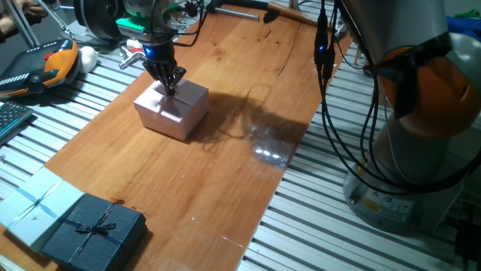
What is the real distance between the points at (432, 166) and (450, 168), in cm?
4.9
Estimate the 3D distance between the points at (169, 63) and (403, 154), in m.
0.579
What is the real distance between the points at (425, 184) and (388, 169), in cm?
7.3
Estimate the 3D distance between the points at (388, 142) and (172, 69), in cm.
54.4
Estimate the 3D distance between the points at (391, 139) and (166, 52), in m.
0.551
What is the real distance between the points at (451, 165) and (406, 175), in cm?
9.0
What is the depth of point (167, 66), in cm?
88.4
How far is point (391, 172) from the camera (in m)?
0.674
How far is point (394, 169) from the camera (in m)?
0.668
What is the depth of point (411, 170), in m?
0.655
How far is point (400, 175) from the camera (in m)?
0.665
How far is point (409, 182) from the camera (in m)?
0.666
